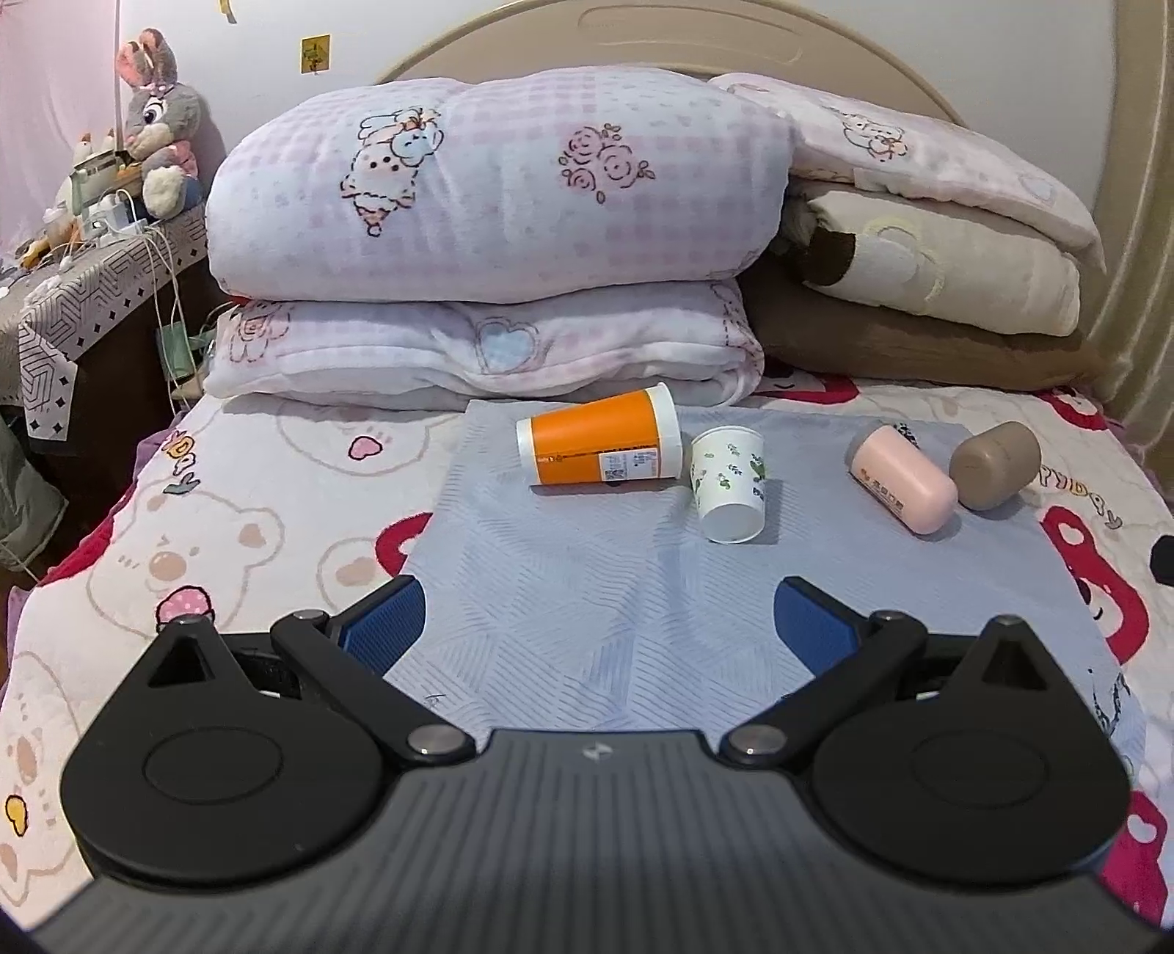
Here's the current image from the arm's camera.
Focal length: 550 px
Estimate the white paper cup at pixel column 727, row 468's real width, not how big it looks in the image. roughly 6.0 cm
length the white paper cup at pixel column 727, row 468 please roughly 9.7 cm
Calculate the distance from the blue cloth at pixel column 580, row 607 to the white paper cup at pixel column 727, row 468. roughly 15.6 cm
